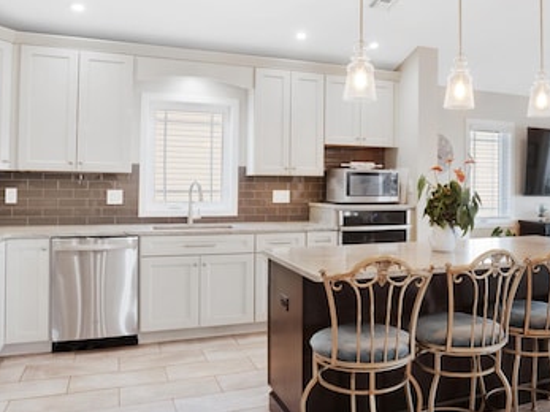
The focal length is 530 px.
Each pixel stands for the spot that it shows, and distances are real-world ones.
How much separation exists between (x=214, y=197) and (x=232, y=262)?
2.83 ft

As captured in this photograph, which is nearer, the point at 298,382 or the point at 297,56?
the point at 298,382

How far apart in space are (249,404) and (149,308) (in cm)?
155

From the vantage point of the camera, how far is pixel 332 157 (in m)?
5.43

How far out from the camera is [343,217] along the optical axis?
475cm

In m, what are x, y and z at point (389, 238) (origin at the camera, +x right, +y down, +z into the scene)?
(1.09, 0.31, 4.95)

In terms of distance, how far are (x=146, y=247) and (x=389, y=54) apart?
2912 mm

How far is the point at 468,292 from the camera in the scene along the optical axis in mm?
2914

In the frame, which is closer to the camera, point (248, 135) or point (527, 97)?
point (248, 135)

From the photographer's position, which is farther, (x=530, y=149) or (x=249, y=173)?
(x=530, y=149)

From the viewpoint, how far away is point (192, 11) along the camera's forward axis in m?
4.39

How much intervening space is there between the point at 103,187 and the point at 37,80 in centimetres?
103

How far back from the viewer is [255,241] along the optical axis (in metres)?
4.70

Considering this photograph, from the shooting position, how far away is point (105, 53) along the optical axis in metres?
4.65

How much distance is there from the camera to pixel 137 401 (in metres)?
3.43

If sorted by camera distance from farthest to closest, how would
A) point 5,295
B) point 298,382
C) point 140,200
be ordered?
point 140,200, point 5,295, point 298,382

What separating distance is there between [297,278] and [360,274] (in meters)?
0.50

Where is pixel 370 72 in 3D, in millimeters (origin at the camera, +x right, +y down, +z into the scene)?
(510, -718, 2764)

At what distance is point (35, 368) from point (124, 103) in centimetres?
214

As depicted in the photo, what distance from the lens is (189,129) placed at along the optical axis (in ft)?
17.0

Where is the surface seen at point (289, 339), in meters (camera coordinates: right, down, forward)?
(0.08, 0.71, 2.86)

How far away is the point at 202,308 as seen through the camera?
4.62 meters

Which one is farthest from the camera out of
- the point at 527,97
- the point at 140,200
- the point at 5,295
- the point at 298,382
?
the point at 527,97
